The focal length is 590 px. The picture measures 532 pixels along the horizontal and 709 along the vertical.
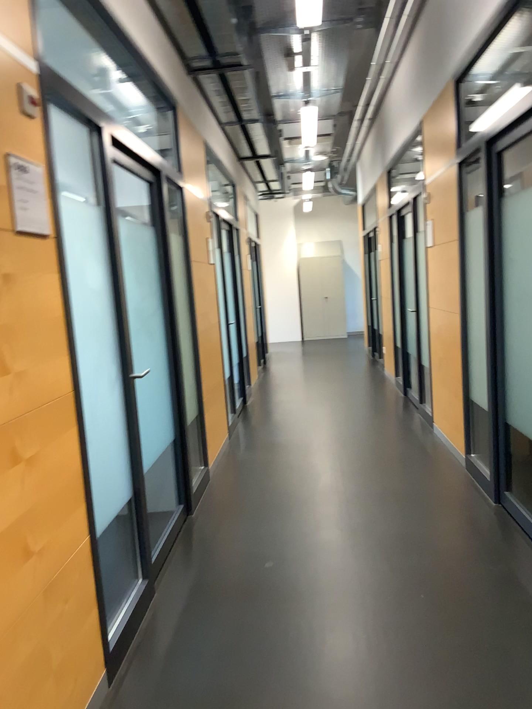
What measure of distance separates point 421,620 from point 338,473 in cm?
183

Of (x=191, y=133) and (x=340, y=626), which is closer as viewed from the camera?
(x=340, y=626)

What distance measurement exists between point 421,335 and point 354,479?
5.12 feet

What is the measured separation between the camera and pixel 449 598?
97.8 inches

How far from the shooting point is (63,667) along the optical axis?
1.78m

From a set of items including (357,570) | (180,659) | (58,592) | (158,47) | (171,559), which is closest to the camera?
(58,592)

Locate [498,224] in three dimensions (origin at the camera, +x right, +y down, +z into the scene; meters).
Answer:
(1.24, -0.68, 3.16)

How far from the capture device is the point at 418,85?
4.42m

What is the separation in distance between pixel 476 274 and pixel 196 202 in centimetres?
200

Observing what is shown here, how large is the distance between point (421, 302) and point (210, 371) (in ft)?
6.16

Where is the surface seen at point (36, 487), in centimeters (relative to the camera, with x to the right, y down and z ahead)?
(-65, 38, 166)

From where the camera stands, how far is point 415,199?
4852 mm

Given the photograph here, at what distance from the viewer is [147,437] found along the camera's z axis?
3.18 metres

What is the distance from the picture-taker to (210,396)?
4348mm

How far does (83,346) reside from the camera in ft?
6.94

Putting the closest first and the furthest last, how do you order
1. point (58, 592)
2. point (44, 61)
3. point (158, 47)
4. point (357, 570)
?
1. point (58, 592)
2. point (44, 61)
3. point (357, 570)
4. point (158, 47)

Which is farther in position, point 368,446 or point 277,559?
point 368,446

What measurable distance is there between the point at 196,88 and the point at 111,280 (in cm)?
300

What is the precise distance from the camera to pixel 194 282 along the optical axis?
413 centimetres

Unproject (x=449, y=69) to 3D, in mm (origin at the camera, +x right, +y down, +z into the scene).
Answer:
(1129, -1760, 3670)

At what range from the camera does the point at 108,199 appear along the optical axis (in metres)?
2.55

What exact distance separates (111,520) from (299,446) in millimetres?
2689

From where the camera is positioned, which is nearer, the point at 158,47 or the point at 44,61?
the point at 44,61
